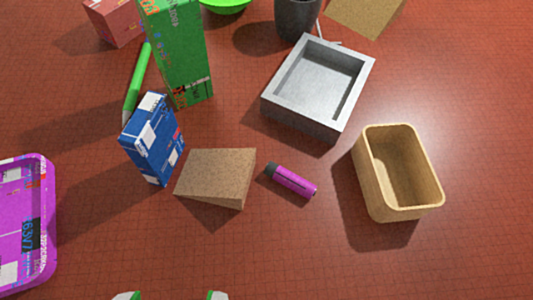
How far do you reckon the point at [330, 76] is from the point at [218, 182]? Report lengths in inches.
7.2
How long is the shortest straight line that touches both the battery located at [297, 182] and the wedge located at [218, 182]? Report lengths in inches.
0.4
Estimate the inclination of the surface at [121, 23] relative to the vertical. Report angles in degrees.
0
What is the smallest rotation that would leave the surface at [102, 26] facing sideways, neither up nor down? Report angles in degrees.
0
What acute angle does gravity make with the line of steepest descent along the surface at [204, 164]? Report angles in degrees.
65
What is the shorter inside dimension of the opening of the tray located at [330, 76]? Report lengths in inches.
2.8
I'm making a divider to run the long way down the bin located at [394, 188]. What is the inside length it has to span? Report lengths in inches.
3.1
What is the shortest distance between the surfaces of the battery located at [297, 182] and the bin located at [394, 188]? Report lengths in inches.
1.8
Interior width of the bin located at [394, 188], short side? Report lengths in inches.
1.9
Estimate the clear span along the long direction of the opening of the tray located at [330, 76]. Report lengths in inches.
3.7
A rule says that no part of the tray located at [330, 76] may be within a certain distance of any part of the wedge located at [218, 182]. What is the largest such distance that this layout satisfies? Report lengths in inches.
2.2
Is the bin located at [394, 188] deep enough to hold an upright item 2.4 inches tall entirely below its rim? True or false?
False.
